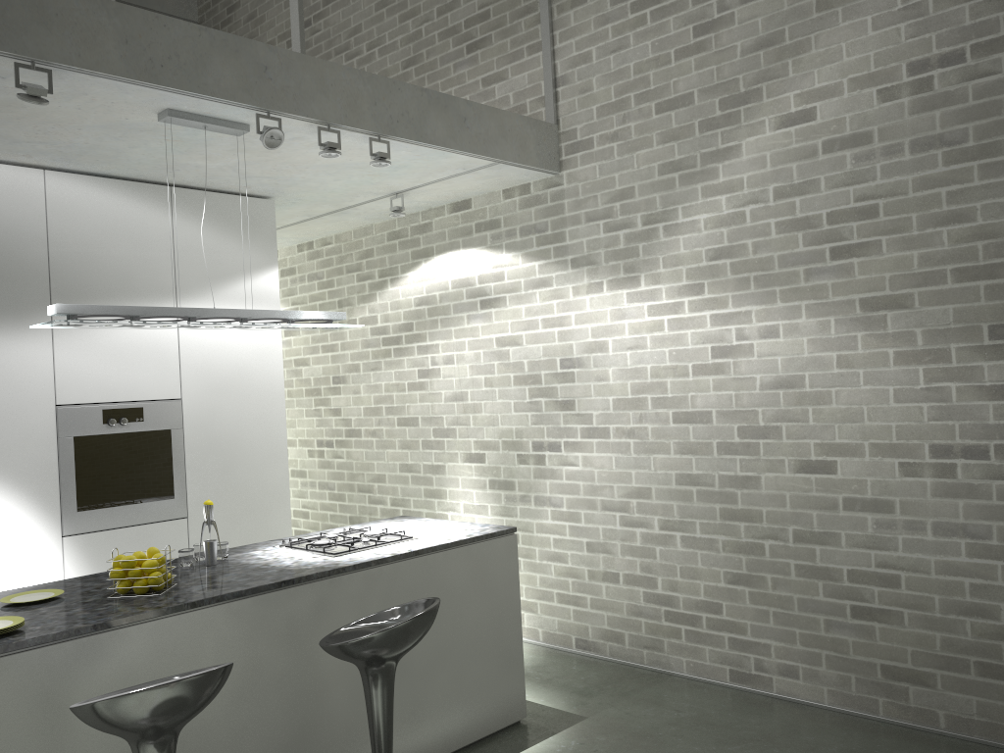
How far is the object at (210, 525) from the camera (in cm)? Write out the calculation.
Opposite edges: (209, 499), (209, 565)
Real size: about 29.2 cm
Size in the image = 565 - 499 = 66 px
Focal length: about 870 px
Depth = focal length * real size / size in the image = 870 * 29.2 / 66 = 384.9 cm
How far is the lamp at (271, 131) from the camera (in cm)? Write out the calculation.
Opposite edges: (268, 113), (268, 149)
Real size: about 16.6 cm
Size in the image = 149 - 113 = 36 px
Depth = focal length * real size / size in the image = 870 * 16.6 / 36 = 401.2 cm
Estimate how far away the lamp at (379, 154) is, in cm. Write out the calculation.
Opposite edges: (378, 136), (378, 167)
Real size: about 15.5 cm
Size in the image = 167 - 136 = 31 px
Depth = focal length * real size / size in the image = 870 * 15.5 / 31 = 435.0 cm
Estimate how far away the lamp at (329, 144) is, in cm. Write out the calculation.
Opposite edges: (327, 125), (327, 158)
Real size: about 16.1 cm
Size in the image = 158 - 125 = 33 px
Depth = focal length * real size / size in the image = 870 * 16.1 / 33 = 424.5 cm
